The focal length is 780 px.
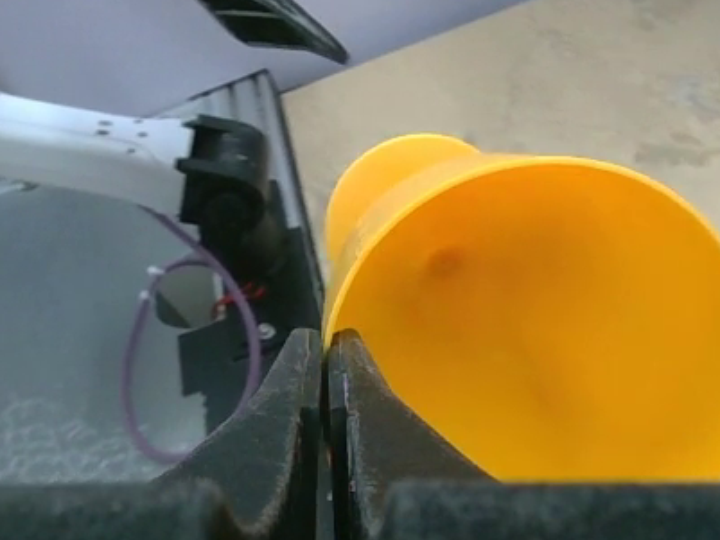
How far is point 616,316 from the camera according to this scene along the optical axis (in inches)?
7.04

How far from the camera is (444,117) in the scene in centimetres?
77.3

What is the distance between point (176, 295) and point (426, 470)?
0.646 metres

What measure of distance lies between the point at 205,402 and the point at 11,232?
0.373 metres

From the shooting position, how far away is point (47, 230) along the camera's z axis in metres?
0.832

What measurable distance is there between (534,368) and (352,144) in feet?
2.017

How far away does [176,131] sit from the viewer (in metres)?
0.600

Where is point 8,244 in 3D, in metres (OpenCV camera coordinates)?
(-0.385, -0.027, 0.837)

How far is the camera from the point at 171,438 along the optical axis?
2.024ft

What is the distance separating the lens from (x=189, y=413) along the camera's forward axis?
2.059ft

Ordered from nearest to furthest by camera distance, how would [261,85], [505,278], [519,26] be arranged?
[505,278] → [519,26] → [261,85]

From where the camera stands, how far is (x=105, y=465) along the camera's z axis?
2.032 feet

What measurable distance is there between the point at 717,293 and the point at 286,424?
0.100 m

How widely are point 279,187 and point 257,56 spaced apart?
20.6 cm

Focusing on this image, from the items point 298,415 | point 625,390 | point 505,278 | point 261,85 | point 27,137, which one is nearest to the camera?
point 298,415

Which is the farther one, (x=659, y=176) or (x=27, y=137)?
(x=659, y=176)

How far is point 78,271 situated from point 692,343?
2.315 ft

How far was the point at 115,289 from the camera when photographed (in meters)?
0.743

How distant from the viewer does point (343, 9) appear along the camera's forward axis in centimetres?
85.8

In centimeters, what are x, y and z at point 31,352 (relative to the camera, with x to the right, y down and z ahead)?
(-30.9, 7.8, 72.2)

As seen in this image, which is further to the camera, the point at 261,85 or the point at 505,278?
the point at 261,85

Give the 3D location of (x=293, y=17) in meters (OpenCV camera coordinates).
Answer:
(-0.029, -0.110, 0.338)

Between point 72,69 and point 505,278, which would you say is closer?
point 505,278
